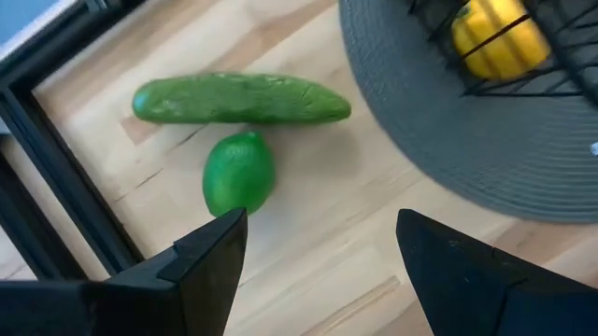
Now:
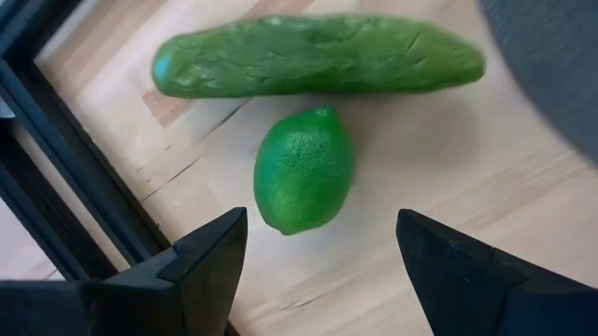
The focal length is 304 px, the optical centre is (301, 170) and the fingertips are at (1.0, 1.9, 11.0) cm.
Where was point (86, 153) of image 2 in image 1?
[68, 165]
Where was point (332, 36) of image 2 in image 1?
[257, 87]
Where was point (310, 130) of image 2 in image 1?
[243, 145]
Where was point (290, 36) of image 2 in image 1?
[231, 85]
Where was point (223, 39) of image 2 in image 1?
[187, 84]
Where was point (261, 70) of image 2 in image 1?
[211, 105]
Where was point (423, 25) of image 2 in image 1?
[312, 83]
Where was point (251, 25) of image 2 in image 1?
[206, 77]
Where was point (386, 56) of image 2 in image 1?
[289, 100]
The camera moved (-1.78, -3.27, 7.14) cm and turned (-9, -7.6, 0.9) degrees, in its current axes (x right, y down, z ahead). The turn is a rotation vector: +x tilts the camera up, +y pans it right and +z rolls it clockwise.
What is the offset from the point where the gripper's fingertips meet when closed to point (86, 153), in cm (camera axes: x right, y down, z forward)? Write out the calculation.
In image 1: (68, 165)
Lens distortion: small
Without the rotation = (68, 165) rotated by (9, 7.6, -0.9) degrees = (124, 122)
Disparity in x = 124 − 86 = 38 px
Pixels from centre = 124 − 301 = -177 px
Depth = (focal length × move right − pixels from centre × move ahead) ÷ disparity = (304 × (-1.78) − (-177) × 7.14) ÷ 38 = (-541.12 − (-1263.78)) ÷ 38 = 722.66 ÷ 38 = 19.0 cm
Right of the camera = (x − centre x) × depth ÷ focal length = (86 − 301) × 19.0 ÷ 304 = -13.4 cm
Down from the camera = (y − centre y) × depth ÷ focal length = (153 − 170) × 19.0 ÷ 304 = -1.1 cm
From the fingertips = (right, down, depth) − fingertips = (-13.4, -1.1, 19.0) − (1.0, 1.9, 11.0) = (-14.4, -3.0, 8.0) cm
Is that point where the fingertips would close? no
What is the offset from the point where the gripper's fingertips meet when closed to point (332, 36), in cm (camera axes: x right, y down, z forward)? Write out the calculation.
In image 1: (257, 87)
Lens distortion: small
Without the rotation = (257, 87) rotated by (9, 7.6, -0.9) degrees = (295, 35)
Disparity in x = 295 − 332 = -37 px
Pixels from centre = 295 − 301 = -6 px
Depth = (focal length × move right − pixels from centre × move ahead) ÷ disparity = (304 × (-1.78) − (-6) × 7.14) ÷ (-37) = (-541.12 − (-42.84)) ÷ (-37) = -498.28 ÷ (-37) = 13.5 cm
Right of the camera = (x − centre x) × depth ÷ focal length = (332 − 301) × 13.5 ÷ 304 = 1.4 cm
Down from the camera = (y − centre y) × depth ÷ focal length = (36 − 170) × 13.5 ÷ 304 = -6.0 cm
From the fingertips = (right, down, depth) − fingertips = (1.4, -6.0, 13.5) − (1.0, 1.9, 11.0) = (0.4, -7.9, 2.5) cm
Is that point where the fingertips would close? no
